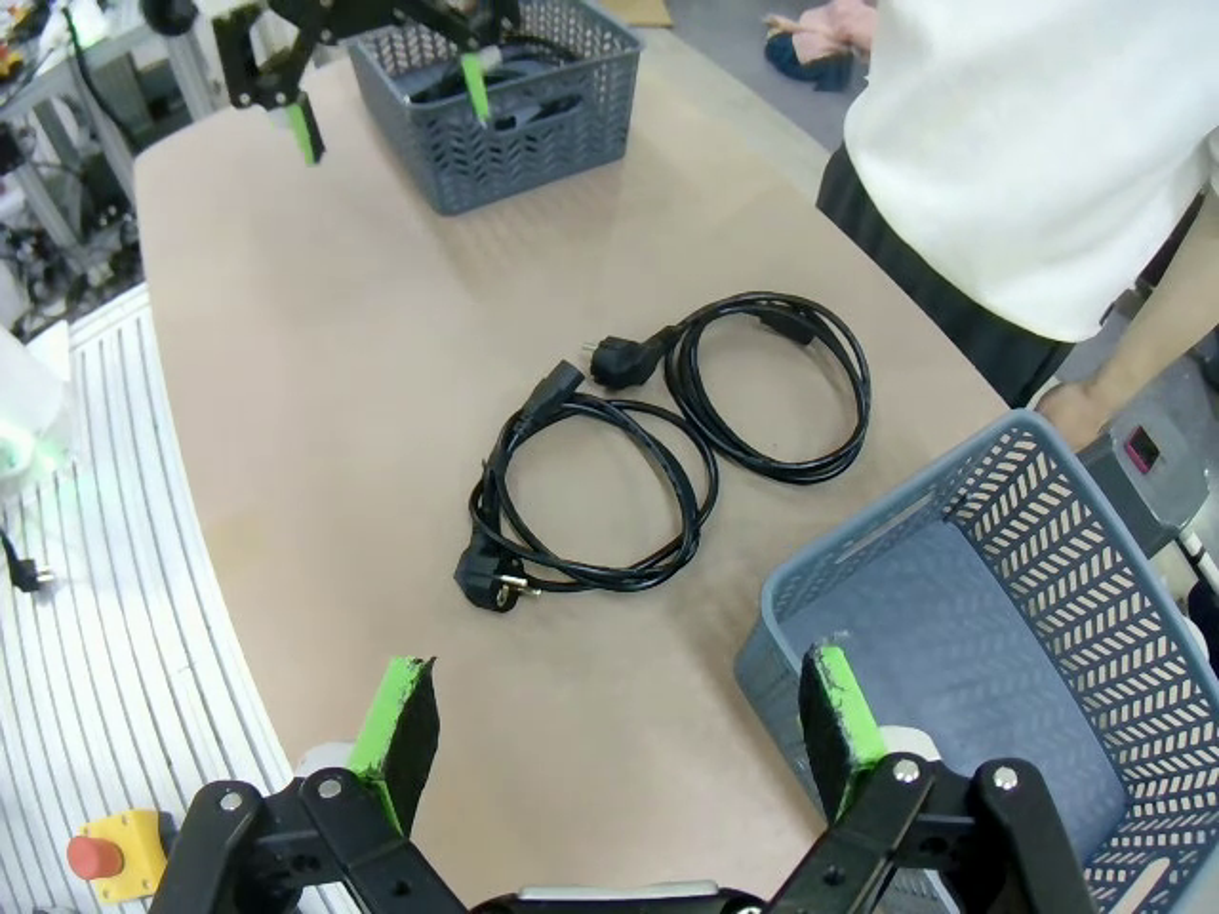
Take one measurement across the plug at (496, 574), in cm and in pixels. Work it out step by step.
Real span ≈ 3.7 cm
Opposite edges: (474, 605), (511, 556)
Span in pixels = sqrt((511 - 474)^2 + (605 - 556)^2) = 61 px
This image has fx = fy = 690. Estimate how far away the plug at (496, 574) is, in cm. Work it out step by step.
Depth = focal length * real span / span in pixels = 690 * 3.7 / 61 = 41.9 cm
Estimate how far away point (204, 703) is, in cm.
51.2
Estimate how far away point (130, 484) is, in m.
0.605
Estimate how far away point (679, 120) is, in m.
0.668
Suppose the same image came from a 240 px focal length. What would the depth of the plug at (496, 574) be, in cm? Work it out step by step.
Depth = focal length * real span / span in pixels = 240 * 3.7 / 61 = 14.6 cm
